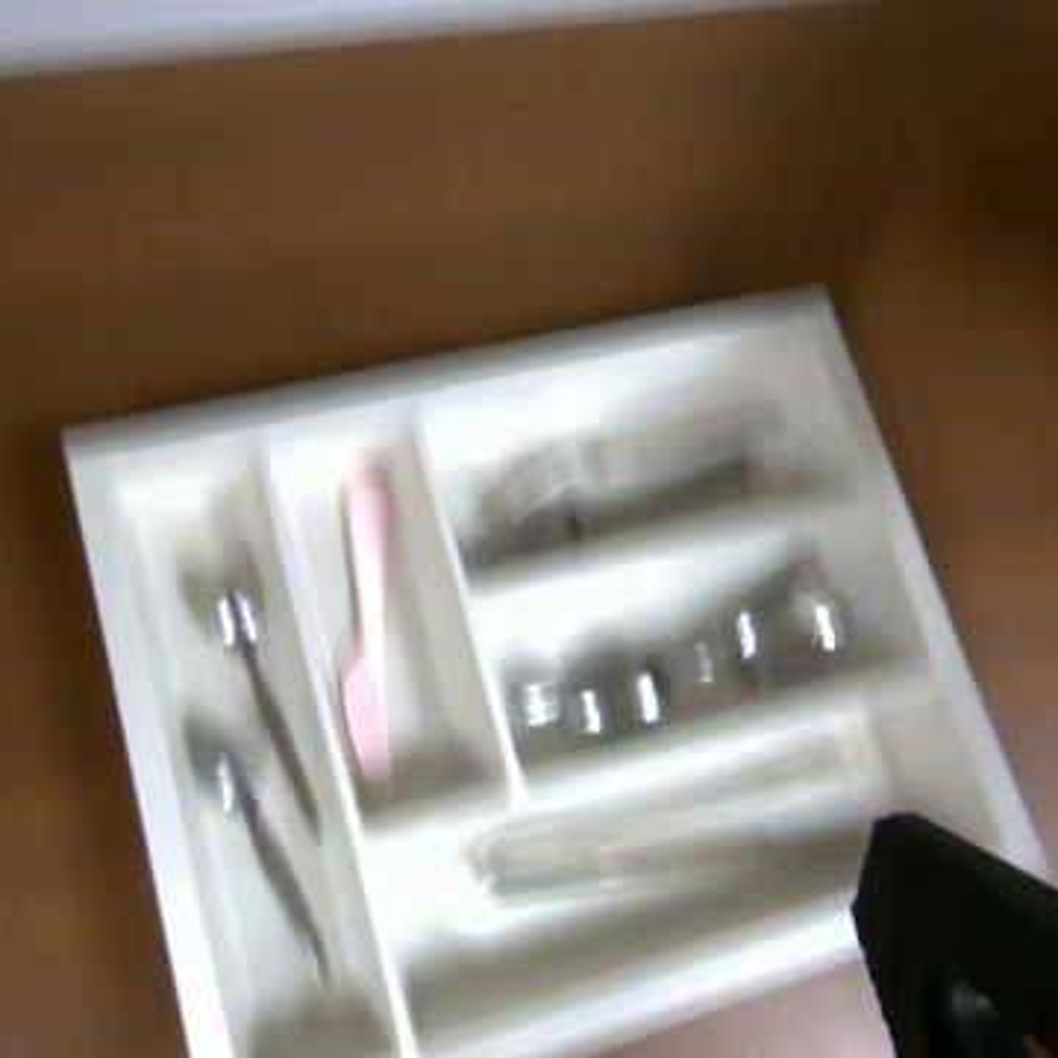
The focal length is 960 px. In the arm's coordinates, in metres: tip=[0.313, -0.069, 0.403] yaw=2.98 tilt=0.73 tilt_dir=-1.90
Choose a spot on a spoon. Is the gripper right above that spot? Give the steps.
Spoon: at (224, 777)
Going straight down, the gripper lands at: (294, 803)
Gap right in the image ≈ -0.036 m
Gap up in the image ≈ 0.013 m
Image right, in the arm's axes = (cos(yaw), sin(yaw)) = (cos(2.98), sin(2.98)) = (-0.987, 0.161)
Image up, in the arm's axes = (-sin(yaw), cos(yaw)) = (-0.161, -0.987)
Move = gap right × image right + gap up × image up = -0.036 × (-0.987, 0.161) + 0.013 × (-0.161, -0.987) = (0.033, -0.019) m
New position = tip + move = (0.313, -0.069) + (0.033, -0.019) = (0.346, -0.088) m
Distance to move = √(0.033² + (-0.019)²) = 0.038 m
Lined up (within 0.02 m)? 0.038 ≥ 0.02, so no
